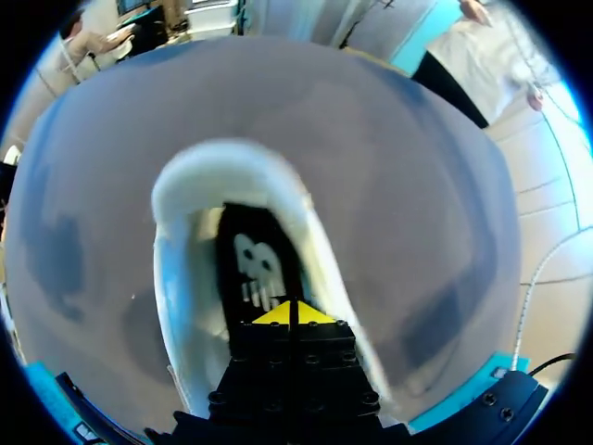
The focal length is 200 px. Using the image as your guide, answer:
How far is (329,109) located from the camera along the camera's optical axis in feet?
0.66

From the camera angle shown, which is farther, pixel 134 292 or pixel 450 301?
pixel 450 301

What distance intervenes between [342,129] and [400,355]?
27.3 centimetres

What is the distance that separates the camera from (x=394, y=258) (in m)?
0.18

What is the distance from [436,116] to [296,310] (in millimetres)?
404

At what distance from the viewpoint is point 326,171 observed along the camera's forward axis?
0.605 ft

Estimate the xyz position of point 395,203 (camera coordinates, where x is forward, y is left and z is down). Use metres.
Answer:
(0.196, -0.111, -0.026)

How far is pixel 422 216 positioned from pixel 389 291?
10.0 cm

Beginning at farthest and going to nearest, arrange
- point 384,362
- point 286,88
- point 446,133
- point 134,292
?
point 446,133
point 286,88
point 384,362
point 134,292

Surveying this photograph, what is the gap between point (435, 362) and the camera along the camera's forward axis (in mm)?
179

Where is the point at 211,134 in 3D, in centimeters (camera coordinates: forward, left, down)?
(16.8, 8.3, -9.3)

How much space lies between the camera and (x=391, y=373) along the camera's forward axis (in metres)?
0.16

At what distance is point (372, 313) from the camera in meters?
0.17

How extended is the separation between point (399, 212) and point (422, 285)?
0.09 m

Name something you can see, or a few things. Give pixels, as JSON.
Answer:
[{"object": "dark insole", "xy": [255, 265]}]

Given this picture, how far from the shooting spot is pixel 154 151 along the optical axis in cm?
15.4

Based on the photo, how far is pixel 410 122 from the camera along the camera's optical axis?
22.8cm

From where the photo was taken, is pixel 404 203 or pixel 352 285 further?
pixel 404 203
